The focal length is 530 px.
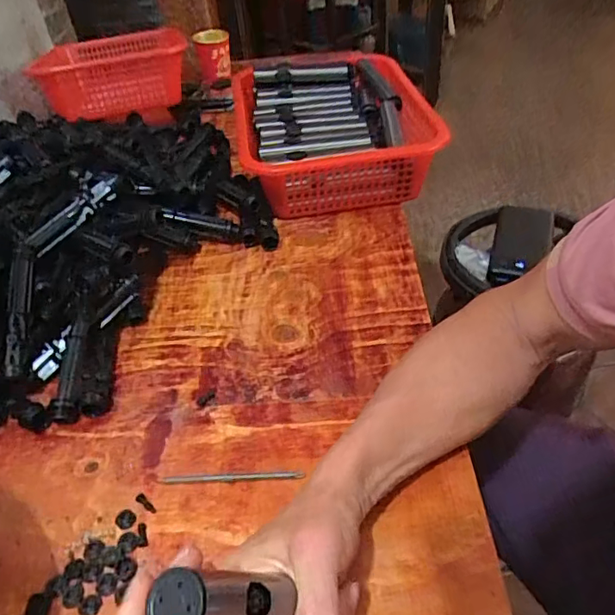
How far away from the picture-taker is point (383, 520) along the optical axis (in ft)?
1.272

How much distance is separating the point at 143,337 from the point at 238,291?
11.2 cm

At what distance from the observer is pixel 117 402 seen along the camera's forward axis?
1.618 ft

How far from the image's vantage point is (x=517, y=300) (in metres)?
0.435

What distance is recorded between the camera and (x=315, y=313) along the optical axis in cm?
55.6

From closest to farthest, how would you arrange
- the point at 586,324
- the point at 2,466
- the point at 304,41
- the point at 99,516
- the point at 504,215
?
the point at 586,324
the point at 99,516
the point at 2,466
the point at 504,215
the point at 304,41

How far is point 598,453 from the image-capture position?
0.558 m

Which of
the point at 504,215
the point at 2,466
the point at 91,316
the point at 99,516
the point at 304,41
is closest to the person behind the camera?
the point at 99,516

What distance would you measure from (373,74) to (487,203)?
1.073m

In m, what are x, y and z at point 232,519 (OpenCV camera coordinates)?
(-0.056, 0.159, 0.399)

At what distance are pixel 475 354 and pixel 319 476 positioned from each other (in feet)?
0.527

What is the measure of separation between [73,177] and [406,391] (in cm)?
49.5

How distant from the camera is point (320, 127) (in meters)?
0.695

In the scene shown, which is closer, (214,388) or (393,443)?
(393,443)

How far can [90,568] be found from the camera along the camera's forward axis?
37.6cm

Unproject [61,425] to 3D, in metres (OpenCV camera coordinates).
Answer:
(-0.218, 0.105, 0.474)

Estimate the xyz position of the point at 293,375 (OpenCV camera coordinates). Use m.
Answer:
(-0.013, 0.063, 0.499)

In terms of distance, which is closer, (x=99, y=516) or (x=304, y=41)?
(x=99, y=516)

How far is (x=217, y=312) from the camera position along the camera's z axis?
1.864 ft

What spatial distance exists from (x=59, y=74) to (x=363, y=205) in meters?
0.489

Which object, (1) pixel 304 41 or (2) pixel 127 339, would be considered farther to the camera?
(1) pixel 304 41

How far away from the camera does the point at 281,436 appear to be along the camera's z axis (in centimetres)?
45.0

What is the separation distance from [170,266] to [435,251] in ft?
4.219
